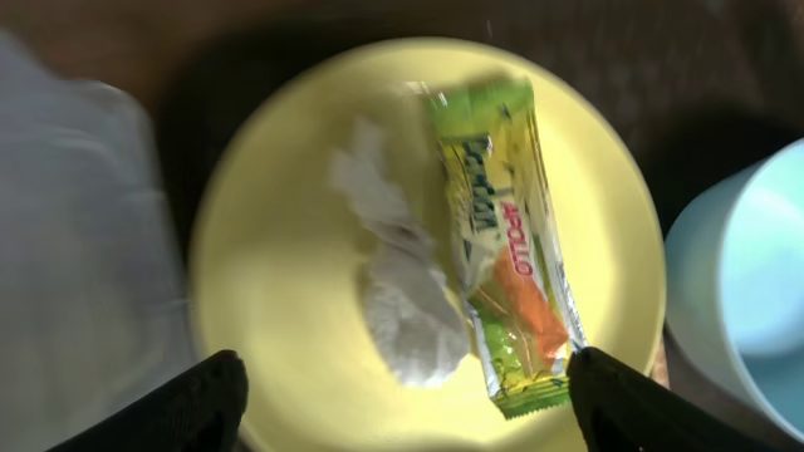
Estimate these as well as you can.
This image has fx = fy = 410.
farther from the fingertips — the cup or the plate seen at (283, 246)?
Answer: the cup
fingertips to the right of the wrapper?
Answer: no
